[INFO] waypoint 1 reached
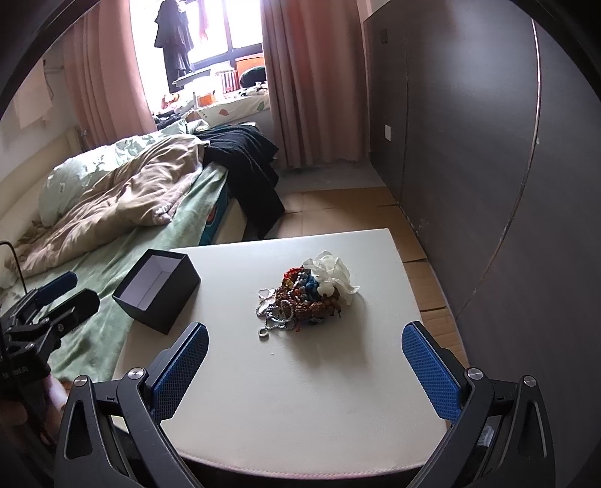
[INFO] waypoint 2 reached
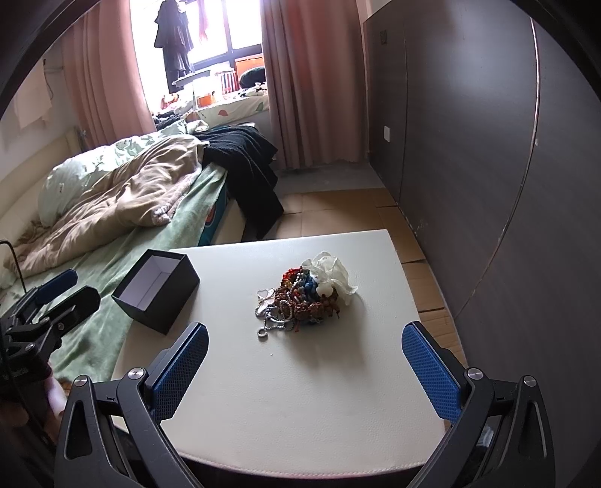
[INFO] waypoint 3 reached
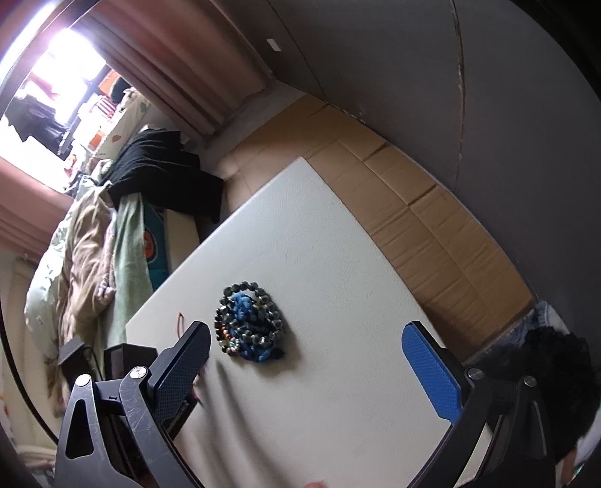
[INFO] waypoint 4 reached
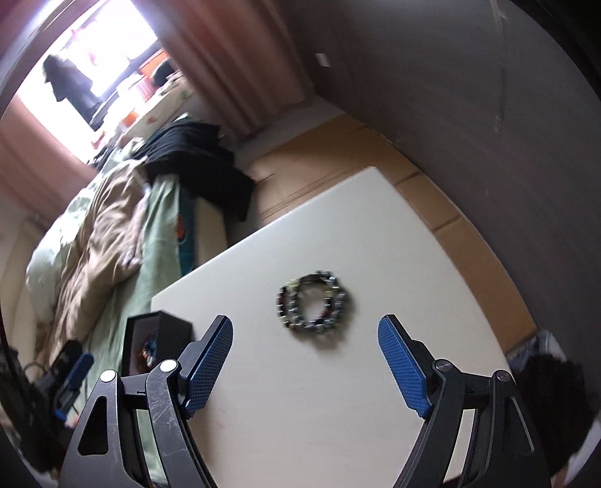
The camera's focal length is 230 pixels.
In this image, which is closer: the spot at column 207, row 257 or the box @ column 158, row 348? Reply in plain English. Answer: Weighing the spot at column 207, row 257 against the box @ column 158, row 348 for camera distance, the nearer is the box @ column 158, row 348.
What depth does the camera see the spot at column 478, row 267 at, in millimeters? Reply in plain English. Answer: Looking through the camera, the spot at column 478, row 267 is about 541 mm away.
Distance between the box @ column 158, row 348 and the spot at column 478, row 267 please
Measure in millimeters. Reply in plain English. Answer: The 3D distance between the box @ column 158, row 348 and the spot at column 478, row 267 comes to 763 mm.
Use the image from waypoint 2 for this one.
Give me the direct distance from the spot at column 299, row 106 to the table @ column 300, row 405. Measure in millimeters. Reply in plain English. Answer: As the crow flies, the spot at column 299, row 106 to the table @ column 300, row 405 is 1607 mm.
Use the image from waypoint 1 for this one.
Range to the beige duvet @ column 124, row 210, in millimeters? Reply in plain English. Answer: Looking through the camera, the beige duvet @ column 124, row 210 is about 466 mm away.
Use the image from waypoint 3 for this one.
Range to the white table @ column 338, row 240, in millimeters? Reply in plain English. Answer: The distance from the camera to the white table @ column 338, row 240 is 196 mm.
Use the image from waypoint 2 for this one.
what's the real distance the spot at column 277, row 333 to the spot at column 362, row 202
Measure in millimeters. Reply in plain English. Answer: The spot at column 277, row 333 and the spot at column 362, row 202 sit about 1153 mm from each other.
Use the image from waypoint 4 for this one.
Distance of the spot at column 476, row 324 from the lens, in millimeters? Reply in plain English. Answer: The z-distance from the camera to the spot at column 476, row 324 is 156 mm.
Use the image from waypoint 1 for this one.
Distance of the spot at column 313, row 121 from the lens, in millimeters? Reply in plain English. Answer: The camera is separated from the spot at column 313, row 121 by 1407 mm.
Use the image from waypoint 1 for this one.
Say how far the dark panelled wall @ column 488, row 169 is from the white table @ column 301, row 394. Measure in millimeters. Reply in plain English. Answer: Taking depth into account, the dark panelled wall @ column 488, row 169 and the white table @ column 301, row 394 are 652 mm apart.
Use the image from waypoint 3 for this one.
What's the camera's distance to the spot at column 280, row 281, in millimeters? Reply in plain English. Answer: The range from the camera to the spot at column 280, row 281 is 212 mm.
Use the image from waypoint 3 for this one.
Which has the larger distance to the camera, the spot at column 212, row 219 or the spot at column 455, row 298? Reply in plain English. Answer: Comparing the spot at column 212, row 219 with the spot at column 455, row 298, the object at greater depth is the spot at column 212, row 219.
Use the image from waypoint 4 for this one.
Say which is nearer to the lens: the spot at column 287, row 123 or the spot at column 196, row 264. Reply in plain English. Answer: Of the spot at column 287, row 123 and the spot at column 196, row 264, the lower depth value goes to the spot at column 196, row 264.
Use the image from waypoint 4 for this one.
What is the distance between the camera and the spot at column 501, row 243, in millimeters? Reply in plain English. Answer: The estimated depth of the spot at column 501, row 243 from the camera is 478 mm.
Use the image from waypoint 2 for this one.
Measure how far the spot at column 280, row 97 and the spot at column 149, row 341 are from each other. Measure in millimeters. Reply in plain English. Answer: The actual distance between the spot at column 280, row 97 and the spot at column 149, row 341 is close to 1549 mm.
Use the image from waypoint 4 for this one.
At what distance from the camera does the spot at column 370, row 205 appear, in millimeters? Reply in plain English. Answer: The spot at column 370, row 205 has a depth from the camera of 261 mm.
